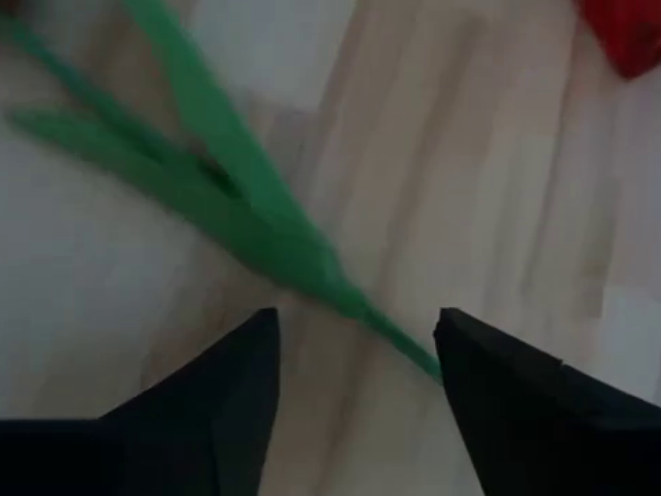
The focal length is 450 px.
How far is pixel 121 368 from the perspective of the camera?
4.13 inches

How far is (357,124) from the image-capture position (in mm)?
128

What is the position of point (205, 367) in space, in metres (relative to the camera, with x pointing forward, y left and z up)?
(0.071, 0.020, -0.019)

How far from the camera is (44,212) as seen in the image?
107 mm

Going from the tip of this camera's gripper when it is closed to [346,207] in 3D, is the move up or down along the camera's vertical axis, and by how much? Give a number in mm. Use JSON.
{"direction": "up", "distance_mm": 30}

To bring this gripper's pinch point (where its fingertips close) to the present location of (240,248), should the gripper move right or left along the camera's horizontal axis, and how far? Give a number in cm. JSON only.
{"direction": "left", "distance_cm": 3.1}

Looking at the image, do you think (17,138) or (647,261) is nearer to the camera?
(17,138)

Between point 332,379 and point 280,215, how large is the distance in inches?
1.72

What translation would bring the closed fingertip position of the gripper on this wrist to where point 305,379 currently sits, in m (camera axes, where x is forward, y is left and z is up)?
(0.004, 0.015, -0.014)

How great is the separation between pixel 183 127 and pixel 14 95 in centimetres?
4.3

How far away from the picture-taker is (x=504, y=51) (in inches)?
5.58

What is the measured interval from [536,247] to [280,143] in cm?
8.0

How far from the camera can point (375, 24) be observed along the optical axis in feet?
0.441

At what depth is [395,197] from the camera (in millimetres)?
126

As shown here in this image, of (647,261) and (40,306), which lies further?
(647,261)

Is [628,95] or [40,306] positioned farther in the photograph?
[628,95]

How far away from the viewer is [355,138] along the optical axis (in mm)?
127

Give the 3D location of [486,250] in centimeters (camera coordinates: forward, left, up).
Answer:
(12.9, -4.5, -0.1)

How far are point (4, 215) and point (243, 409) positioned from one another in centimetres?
8.1

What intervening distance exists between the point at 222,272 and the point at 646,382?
0.412 feet

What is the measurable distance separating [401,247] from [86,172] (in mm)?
84

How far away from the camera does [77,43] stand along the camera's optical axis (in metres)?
0.114

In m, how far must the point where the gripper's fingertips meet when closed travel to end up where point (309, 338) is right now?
0.015

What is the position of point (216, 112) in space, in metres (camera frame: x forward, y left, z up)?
(0.113, 0.029, 0.034)

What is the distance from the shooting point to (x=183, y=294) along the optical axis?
111mm
